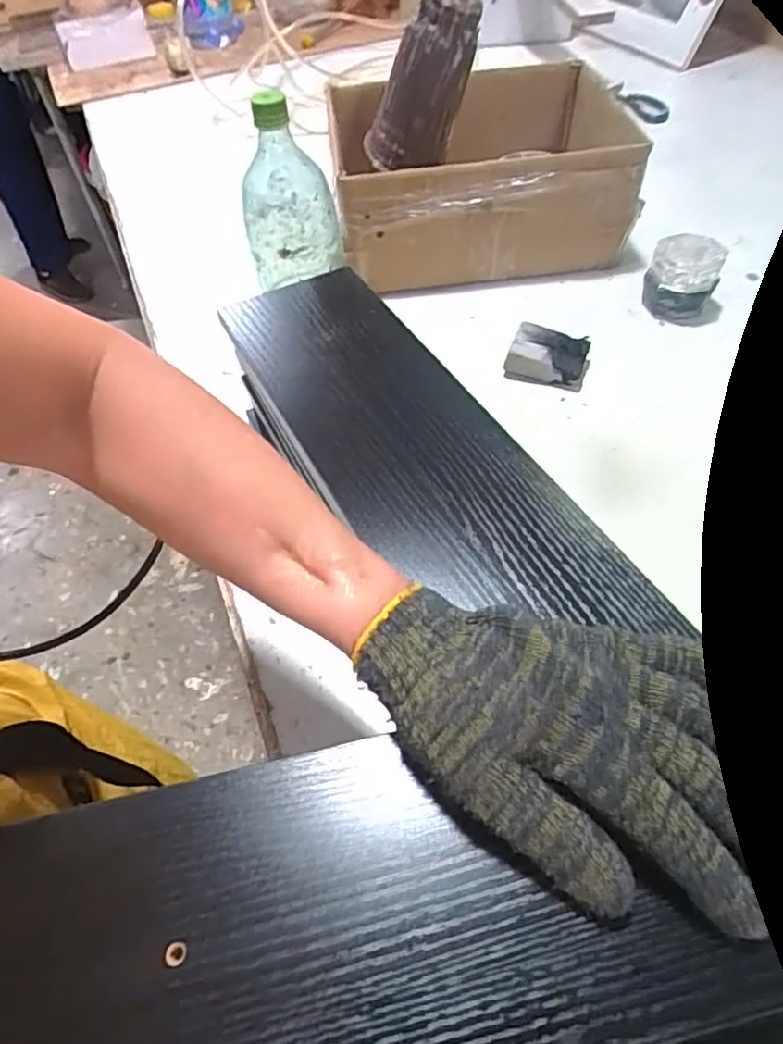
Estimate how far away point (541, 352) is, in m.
0.562
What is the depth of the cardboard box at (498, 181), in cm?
71.3
